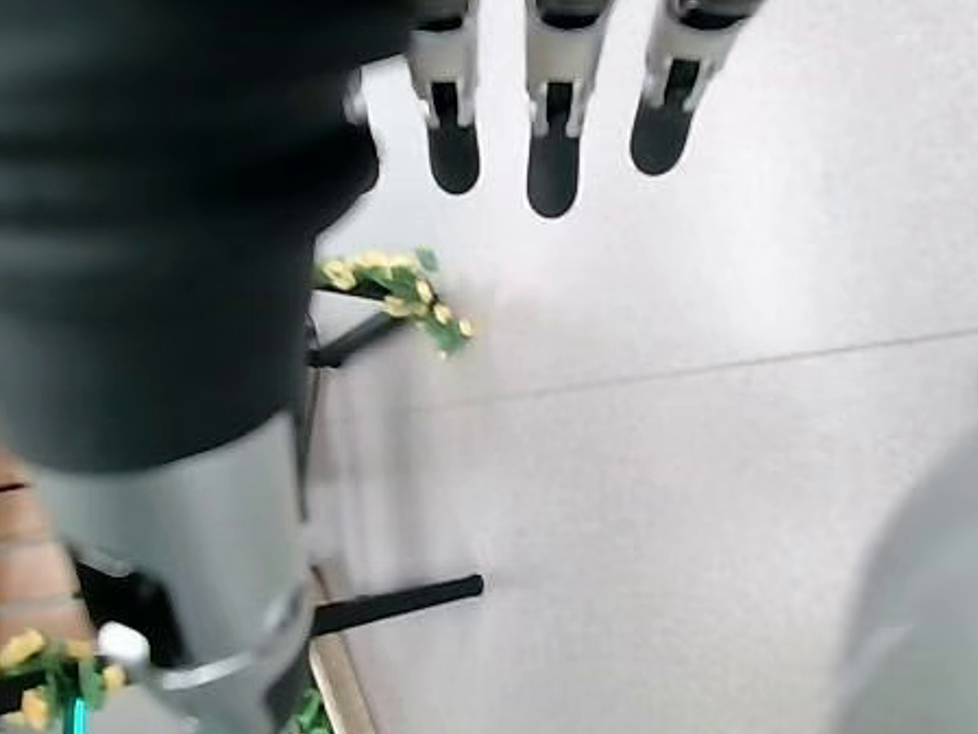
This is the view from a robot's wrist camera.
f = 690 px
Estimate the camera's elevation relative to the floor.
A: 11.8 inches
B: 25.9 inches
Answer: B
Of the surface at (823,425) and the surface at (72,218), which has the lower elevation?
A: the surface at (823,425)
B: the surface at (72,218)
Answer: A
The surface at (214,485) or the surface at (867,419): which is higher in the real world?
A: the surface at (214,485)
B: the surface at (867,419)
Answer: A
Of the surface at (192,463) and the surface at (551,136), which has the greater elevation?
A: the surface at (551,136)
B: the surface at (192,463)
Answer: B
